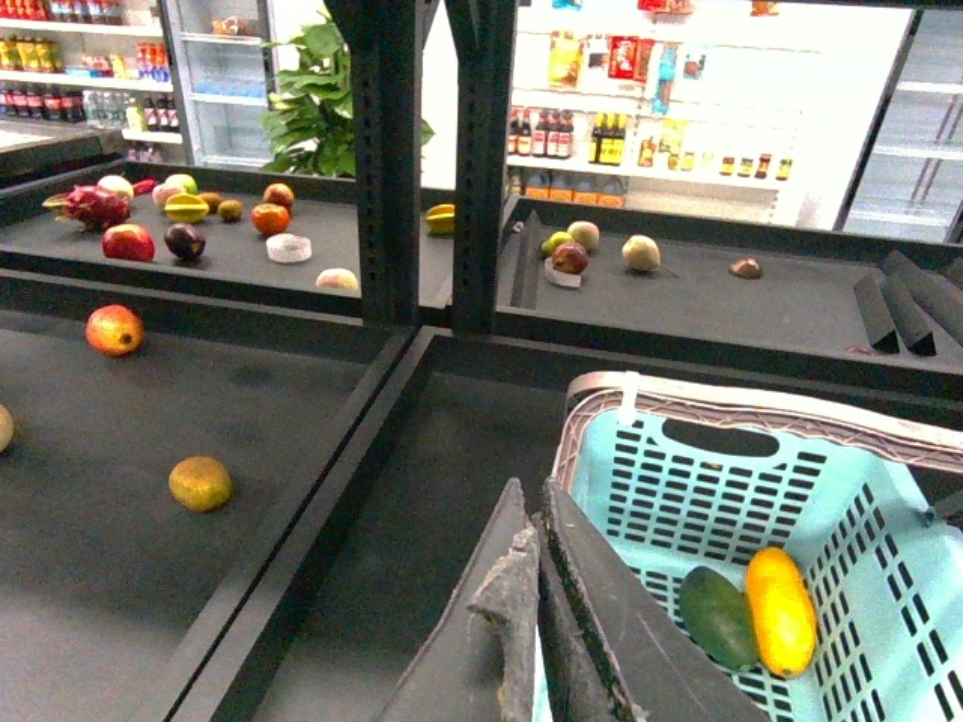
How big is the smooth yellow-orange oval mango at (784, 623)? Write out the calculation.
Physical size ≈ 11.4 cm
Edge pixels: (767, 548), (796, 674)
Apparent size = √((796 - 767)² + (674 - 548)²) = 129 px
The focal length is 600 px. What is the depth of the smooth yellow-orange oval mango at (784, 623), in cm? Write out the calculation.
Depth = focal length · physical size / apparent size = 600 · 11.4 / 129 = 53.0 cm
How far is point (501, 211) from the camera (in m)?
0.879
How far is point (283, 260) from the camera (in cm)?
133.8
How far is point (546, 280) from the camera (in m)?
1.324
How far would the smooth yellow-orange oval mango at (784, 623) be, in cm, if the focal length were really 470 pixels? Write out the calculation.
Depth = focal length · physical size / apparent size = 470 · 11.4 / 129 = 41.5 cm
